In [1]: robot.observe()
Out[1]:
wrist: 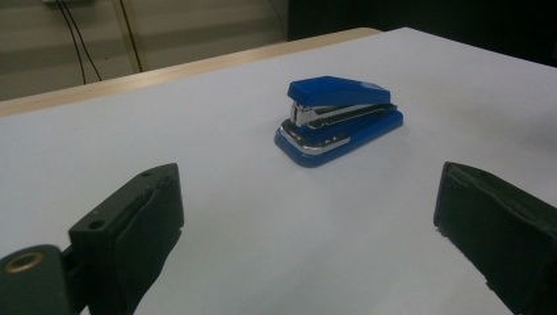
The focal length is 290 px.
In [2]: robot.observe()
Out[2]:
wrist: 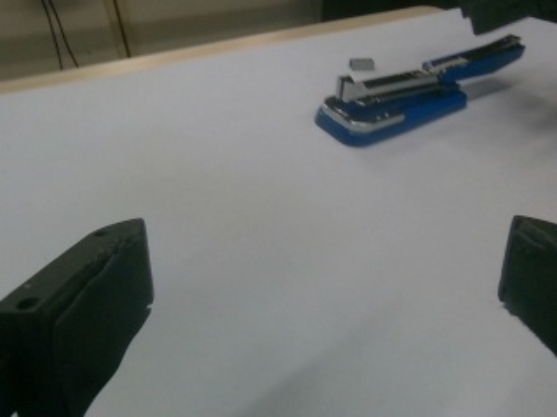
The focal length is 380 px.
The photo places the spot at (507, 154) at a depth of 11 inches.
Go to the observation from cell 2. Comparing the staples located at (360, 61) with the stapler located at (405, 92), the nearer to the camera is the stapler.
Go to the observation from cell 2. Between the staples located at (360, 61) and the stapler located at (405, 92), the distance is 4 inches.
